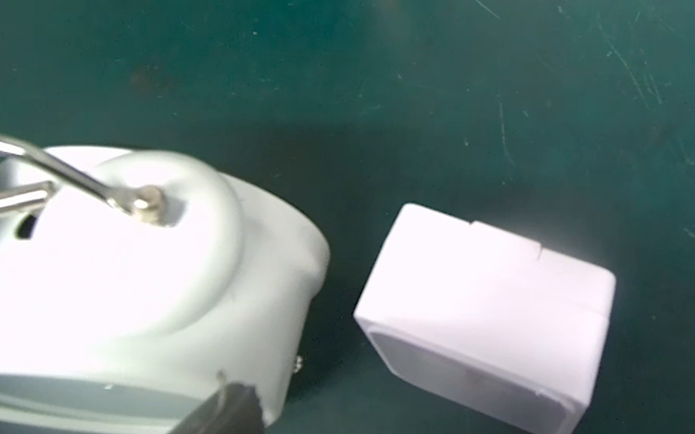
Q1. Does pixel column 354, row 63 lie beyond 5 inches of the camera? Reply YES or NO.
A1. YES.

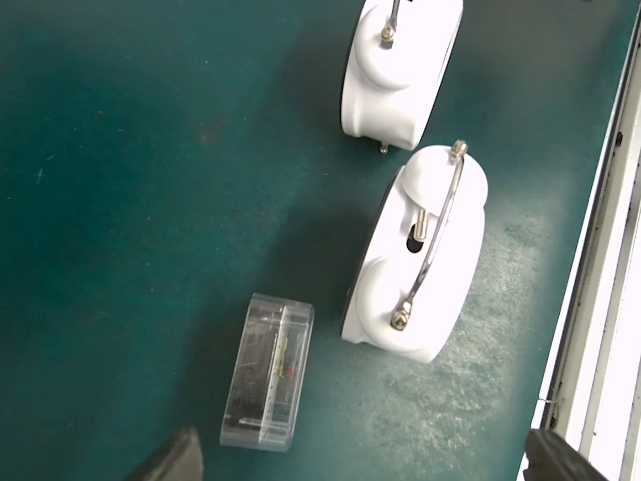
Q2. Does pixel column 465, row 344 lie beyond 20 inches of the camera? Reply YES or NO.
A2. NO.

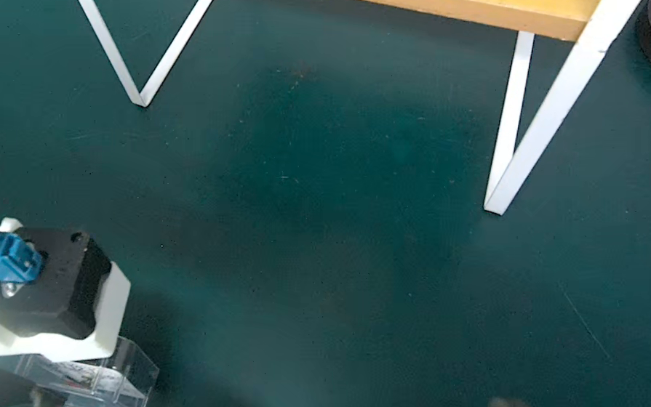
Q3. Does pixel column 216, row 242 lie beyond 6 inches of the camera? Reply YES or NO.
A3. YES.

